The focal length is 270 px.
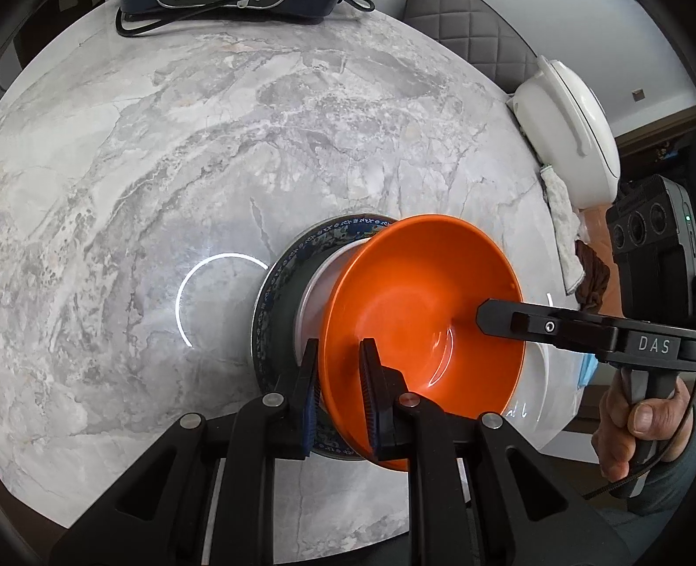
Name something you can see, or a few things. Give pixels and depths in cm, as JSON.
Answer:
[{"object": "desk", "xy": [217, 151], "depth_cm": 17.3}]

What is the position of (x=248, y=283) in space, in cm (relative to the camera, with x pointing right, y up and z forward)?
(-6.6, 0.0, 17.4)

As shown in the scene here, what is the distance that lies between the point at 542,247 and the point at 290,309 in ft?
1.45

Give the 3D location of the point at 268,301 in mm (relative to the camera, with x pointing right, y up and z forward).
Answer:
(-39, -9, 129)

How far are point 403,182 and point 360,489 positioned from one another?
284 millimetres

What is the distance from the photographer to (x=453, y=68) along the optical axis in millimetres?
365

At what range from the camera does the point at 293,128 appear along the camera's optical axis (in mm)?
204

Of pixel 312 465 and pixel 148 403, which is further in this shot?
pixel 312 465

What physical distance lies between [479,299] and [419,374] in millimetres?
54

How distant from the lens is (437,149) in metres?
0.28

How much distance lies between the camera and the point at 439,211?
0.865 feet

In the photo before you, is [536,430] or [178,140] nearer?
[178,140]

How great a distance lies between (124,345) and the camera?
5.11 inches

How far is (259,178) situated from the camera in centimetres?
18.6

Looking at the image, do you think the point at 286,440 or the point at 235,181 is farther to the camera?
the point at 235,181

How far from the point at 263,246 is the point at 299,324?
0.251 feet

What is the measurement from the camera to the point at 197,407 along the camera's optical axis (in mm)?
147

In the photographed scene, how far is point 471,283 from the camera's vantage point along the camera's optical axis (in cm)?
14.0
